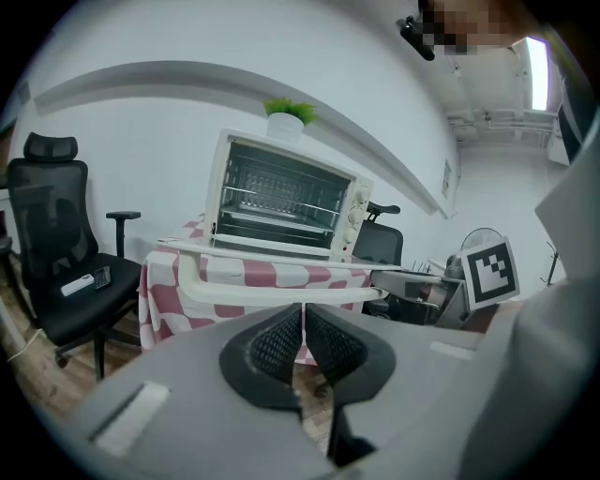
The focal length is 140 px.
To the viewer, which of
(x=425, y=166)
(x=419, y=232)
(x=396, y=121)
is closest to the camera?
(x=396, y=121)

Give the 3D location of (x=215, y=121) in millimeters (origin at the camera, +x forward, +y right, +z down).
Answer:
(543, -445, -613)

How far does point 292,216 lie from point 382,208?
730 millimetres

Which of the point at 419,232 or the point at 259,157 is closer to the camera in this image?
the point at 259,157

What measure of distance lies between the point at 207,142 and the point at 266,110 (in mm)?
475

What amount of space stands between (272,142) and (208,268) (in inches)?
11.13

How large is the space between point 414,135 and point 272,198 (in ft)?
4.97

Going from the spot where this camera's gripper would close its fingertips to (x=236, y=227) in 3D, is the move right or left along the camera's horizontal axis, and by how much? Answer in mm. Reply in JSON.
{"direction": "left", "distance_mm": 164}

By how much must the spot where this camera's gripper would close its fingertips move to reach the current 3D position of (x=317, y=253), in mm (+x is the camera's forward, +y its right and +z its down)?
(275, 38, -12)

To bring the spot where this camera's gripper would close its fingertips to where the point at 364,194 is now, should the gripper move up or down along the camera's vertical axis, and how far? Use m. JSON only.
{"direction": "up", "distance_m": 0.176}

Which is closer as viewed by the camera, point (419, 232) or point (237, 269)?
point (237, 269)

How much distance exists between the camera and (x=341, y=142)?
85.7cm

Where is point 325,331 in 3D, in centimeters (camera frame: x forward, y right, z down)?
(8.1, 1.6, 6.0)

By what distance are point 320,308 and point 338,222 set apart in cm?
32.3

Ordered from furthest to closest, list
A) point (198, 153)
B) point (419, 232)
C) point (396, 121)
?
point (419, 232), point (396, 121), point (198, 153)

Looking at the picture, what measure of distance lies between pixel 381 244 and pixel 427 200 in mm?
1387

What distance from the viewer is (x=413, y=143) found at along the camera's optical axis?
964 millimetres

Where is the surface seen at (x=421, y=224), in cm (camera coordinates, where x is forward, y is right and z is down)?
(161.9, 168.5, -19.8)

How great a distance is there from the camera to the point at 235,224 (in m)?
0.33

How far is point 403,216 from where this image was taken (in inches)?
54.12

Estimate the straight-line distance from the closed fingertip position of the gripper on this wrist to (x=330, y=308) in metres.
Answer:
0.02

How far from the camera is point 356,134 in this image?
2.651ft

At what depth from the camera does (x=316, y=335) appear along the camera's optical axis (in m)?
0.09

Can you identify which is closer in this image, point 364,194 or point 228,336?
point 228,336

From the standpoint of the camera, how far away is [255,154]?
297 millimetres

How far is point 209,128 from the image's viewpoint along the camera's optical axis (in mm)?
546

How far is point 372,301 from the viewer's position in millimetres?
390
